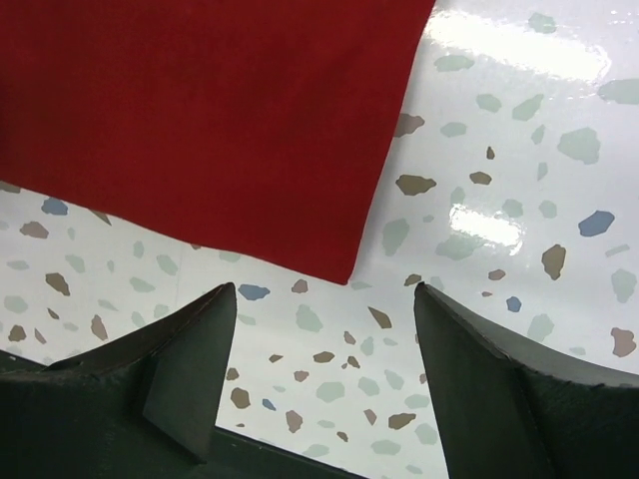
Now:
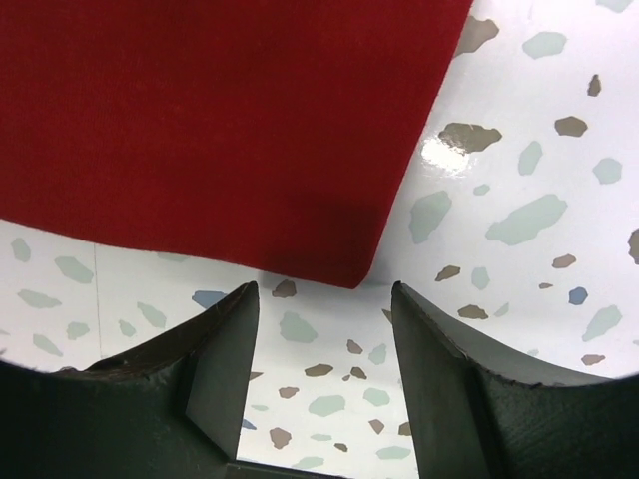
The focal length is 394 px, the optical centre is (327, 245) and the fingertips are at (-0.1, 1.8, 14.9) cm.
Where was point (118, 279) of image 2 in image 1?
[193, 273]
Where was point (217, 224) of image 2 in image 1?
[258, 233]
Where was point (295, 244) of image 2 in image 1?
[305, 249]
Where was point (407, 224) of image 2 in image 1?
[381, 241]
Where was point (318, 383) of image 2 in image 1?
[323, 369]
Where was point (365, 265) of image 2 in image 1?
[351, 267]
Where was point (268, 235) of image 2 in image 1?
[288, 242]
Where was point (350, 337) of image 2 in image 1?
[346, 329]
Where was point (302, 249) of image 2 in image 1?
[309, 254]
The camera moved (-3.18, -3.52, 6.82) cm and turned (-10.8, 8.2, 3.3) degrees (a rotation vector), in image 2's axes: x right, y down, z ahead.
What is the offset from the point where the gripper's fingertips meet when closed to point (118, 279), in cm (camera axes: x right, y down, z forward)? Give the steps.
Match in image 1: (193, 273)
Lens distortion: small
Corrected for the turn = (193, 273) rotated by (10.8, -8.2, -3.3) degrees = (126, 208)
Parallax in y = 208 - 279 = -71 px
Pixels from centre = 208 - 245 = -37 px
Depth = (focal length * move down - pixels from centre * move ahead) / parallax = (394 * (-3.52) - (-37) * 6.82) / (-71) = (-1386.88 - (-252.34)) / (-71) = -1134.54 / (-71) = 16.0 cm
Right of the camera = (x - centre x) * depth / focal length = (118 - 327) * 16.0 / 394 = -8.5 cm
Down from the camera = (y - centre y) * depth / focal length = (279 - 245) * 16.0 / 394 = 1.4 cm
Offset = (right, down, depth) - fingertips = (-8.5, 1.4, 16.0) - (-0.1, 1.8, 14.9) = (-8.4, -0.4, 1.1) cm
Is that point where the fingertips would close? no
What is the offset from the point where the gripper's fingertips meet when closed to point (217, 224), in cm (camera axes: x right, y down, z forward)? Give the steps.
Match in image 1: (258, 233)
Lens distortion: small
Corrected for the turn = (258, 233) rotated by (10.8, -8.2, -3.3) degrees = (193, 161)
Parallax in y = 161 - 224 = -63 px
Pixels from centre = 161 - 245 = -84 px
Depth = (focal length * move down - pixels from centre * move ahead) / parallax = (394 * (-3.52) - (-84) * 6.82) / (-63) = (-1386.88 - (-572.88)) / (-63) = -814 / (-63) = 12.9 cm
Right of the camera = (x - centre x) * depth / focal length = (217 - 327) * 12.9 / 394 = -3.6 cm
Down from the camera = (y - centre y) * depth / focal length = (224 - 245) * 12.9 / 394 = -0.7 cm
Offset = (right, down, depth) - fingertips = (-3.6, -0.7, 12.9) - (-0.1, 1.8, 14.9) = (-3.5, -2.5, -2.0) cm
Is that point where the fingertips would close? no
